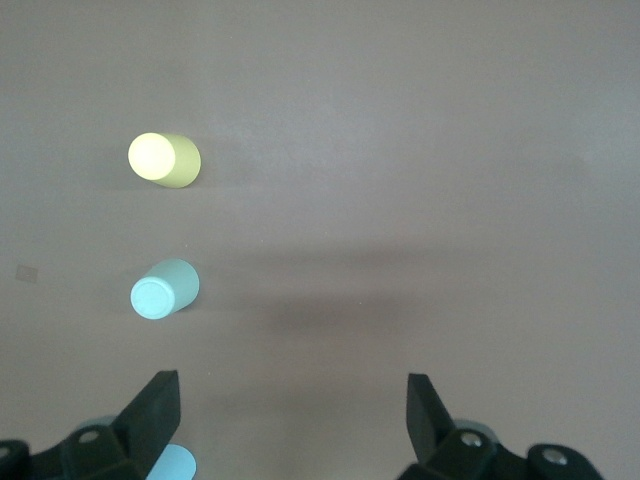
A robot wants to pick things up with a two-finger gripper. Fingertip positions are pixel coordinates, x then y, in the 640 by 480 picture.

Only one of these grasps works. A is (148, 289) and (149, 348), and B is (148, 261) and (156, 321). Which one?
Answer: B

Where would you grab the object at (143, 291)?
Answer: [[145, 264], [183, 315]]

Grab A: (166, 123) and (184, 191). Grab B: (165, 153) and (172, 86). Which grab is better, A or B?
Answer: A

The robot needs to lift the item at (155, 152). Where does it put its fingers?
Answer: [[160, 191], [170, 126]]

